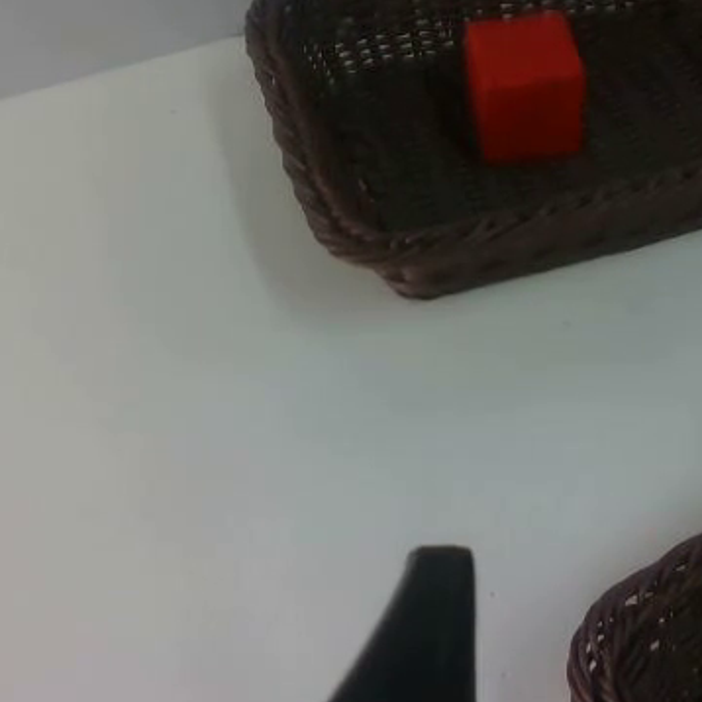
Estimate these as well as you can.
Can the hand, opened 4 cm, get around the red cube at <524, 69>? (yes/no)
No
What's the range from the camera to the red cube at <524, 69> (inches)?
22.2 in
